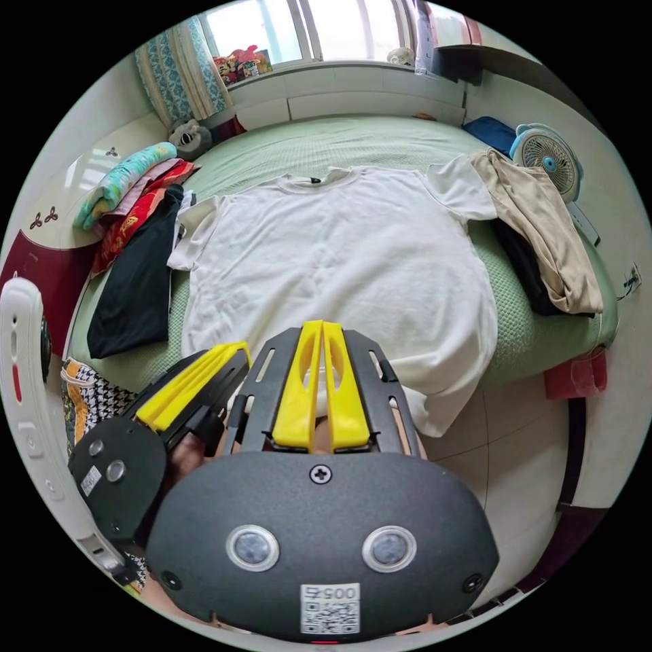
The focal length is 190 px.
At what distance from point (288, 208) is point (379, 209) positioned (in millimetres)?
179

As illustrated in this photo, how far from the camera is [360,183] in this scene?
1.113 ft

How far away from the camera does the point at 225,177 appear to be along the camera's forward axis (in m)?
0.472

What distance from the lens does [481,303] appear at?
0.206 metres

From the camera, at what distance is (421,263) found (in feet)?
0.797

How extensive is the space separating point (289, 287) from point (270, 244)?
0.110m

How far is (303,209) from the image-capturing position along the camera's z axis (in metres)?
0.325

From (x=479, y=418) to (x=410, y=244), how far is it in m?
0.742

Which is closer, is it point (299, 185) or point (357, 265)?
point (357, 265)

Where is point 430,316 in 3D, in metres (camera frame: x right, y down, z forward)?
(0.128, -0.017, 0.218)

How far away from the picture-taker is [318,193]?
339 mm

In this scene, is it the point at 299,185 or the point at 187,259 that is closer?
the point at 187,259

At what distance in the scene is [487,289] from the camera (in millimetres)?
211

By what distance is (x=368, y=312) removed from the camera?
231 mm

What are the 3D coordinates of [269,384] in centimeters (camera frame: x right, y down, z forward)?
(-2.5, 2.3, 7.6)

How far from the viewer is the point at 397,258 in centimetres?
25.1

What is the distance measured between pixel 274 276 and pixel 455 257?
27.8cm

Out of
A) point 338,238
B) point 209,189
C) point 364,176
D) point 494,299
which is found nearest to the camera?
point 494,299

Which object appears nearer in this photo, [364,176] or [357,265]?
[357,265]

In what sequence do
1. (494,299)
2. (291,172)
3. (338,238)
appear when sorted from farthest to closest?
(291,172) → (338,238) → (494,299)

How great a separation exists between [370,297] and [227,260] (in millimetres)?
263

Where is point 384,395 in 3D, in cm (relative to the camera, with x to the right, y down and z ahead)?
(2.2, 2.7, 7.3)

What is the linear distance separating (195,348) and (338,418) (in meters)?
0.295
